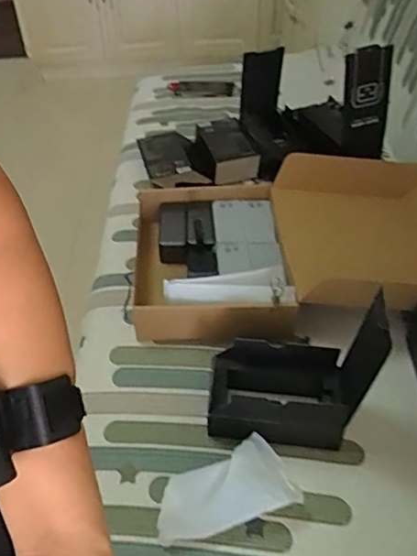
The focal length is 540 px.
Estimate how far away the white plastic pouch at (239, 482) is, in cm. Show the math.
Endpoints: (158, 540), (299, 487)
Actual span ≈ 19.2 cm
Span in pixels = √((299 - 158)² + (540 - 487)²) = 151 px
Distance = focal length × actual span / span in pixels = 540 × 19.2 / 151 = 68.7 cm
